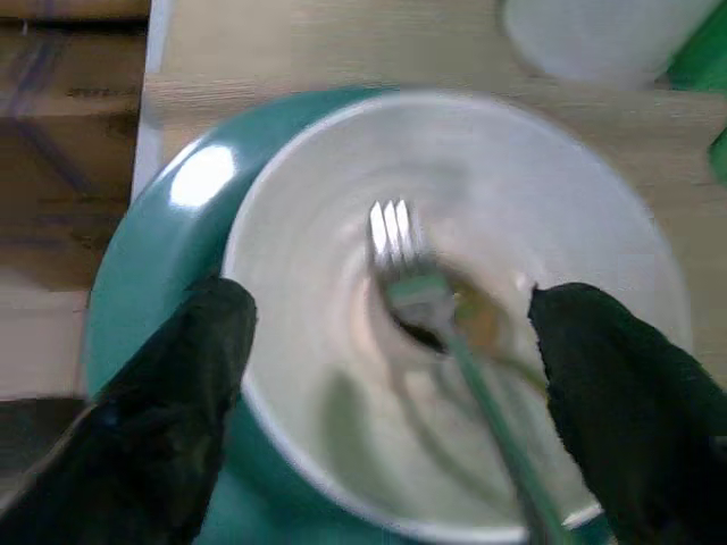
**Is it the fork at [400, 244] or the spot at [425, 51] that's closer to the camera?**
The fork at [400, 244]

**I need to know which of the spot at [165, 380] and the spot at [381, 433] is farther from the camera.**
The spot at [381, 433]

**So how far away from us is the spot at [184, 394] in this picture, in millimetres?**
67 millimetres

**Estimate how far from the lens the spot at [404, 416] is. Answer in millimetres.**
161 millimetres

